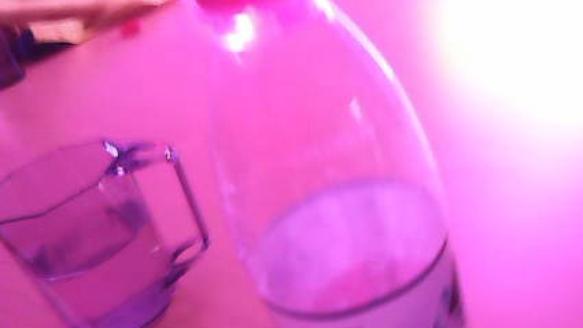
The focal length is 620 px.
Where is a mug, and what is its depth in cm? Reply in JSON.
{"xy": [89, 244], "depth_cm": 34.4}
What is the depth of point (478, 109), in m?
0.515
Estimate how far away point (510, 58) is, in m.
0.575
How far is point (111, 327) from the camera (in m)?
0.374
